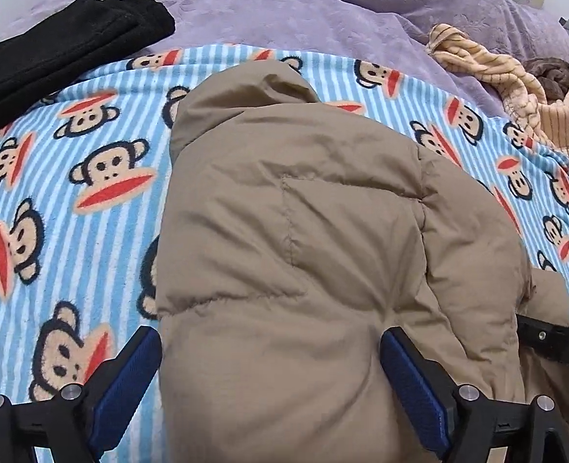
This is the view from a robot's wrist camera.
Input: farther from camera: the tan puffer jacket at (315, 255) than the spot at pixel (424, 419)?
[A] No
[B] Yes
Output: [B] Yes
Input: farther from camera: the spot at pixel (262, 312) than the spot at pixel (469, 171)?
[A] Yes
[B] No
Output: [B] No
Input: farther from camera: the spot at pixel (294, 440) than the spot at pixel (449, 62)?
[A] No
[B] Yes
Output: [A] No
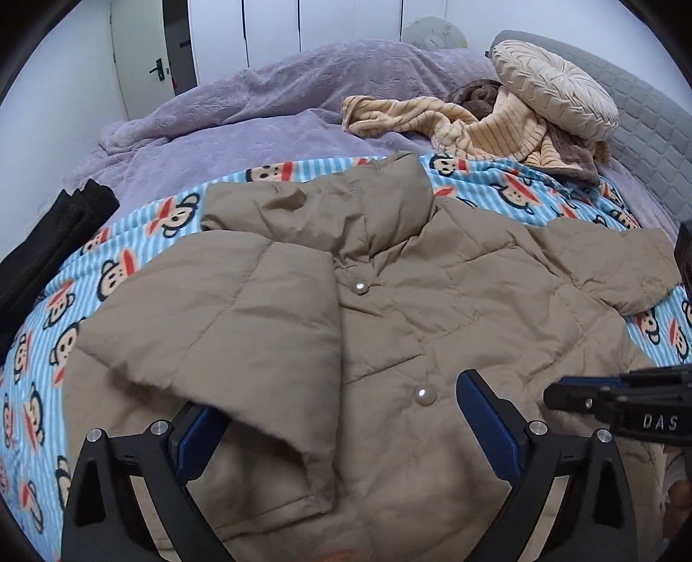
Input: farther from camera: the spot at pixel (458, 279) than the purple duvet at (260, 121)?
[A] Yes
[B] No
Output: [B] No
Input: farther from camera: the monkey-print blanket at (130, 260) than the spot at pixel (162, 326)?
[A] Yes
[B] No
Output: [A] Yes
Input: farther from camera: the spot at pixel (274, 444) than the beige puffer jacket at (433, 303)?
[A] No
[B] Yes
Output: [A] No
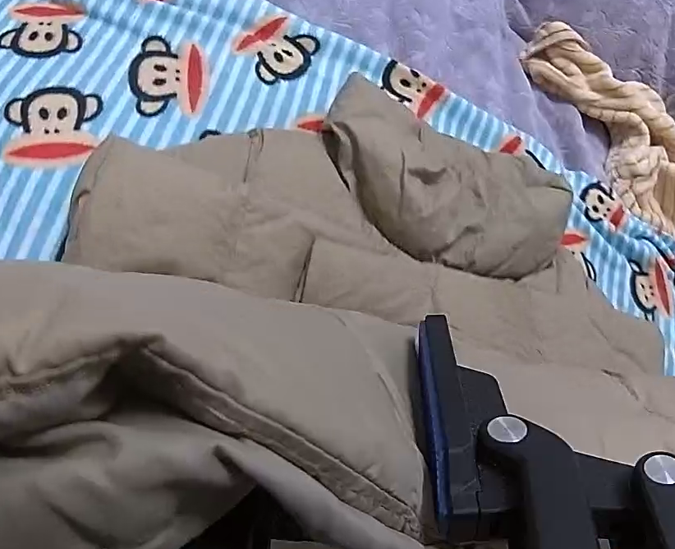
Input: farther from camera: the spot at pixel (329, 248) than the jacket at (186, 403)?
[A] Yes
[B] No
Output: [A] Yes
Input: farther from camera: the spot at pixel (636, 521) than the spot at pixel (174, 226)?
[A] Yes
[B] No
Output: [B] No
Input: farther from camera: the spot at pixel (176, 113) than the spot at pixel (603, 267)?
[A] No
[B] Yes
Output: [A] No
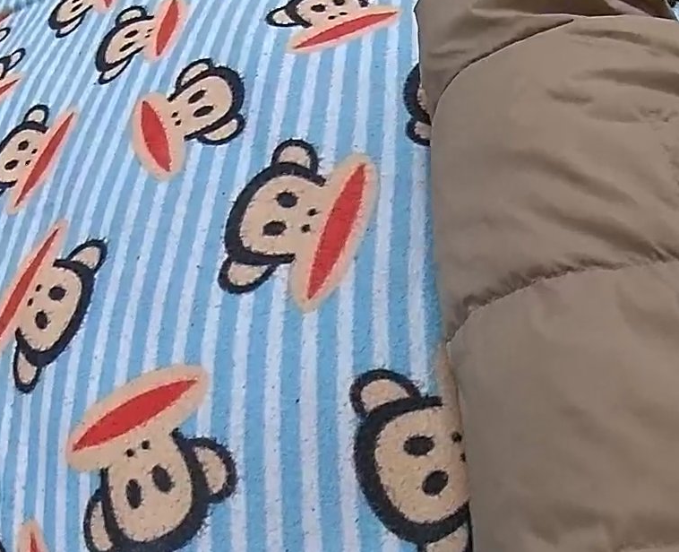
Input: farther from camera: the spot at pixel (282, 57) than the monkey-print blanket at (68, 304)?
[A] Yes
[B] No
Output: [A] Yes
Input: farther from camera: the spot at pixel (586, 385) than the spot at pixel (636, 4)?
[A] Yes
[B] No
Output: [B] No
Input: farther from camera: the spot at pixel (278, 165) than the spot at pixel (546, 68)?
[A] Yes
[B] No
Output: [A] Yes
